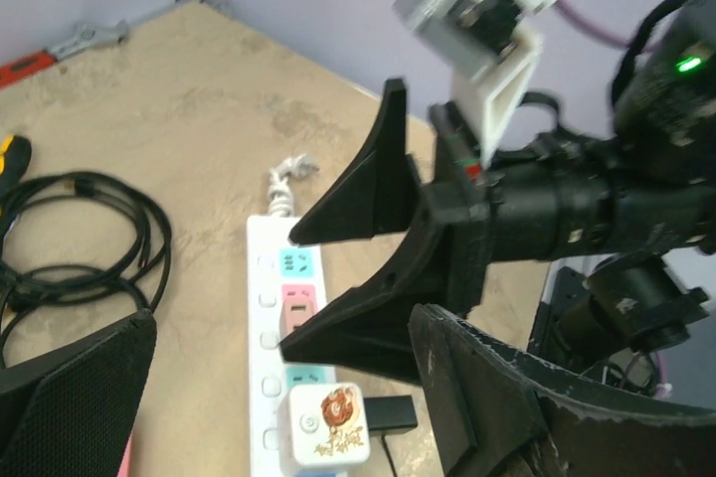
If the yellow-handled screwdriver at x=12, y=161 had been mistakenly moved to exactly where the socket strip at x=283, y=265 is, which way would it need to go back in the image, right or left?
Left
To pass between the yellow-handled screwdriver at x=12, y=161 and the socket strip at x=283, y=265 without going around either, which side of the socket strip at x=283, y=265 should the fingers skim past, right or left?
Left
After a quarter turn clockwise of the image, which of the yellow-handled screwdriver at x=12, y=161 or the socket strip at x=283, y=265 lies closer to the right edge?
The yellow-handled screwdriver
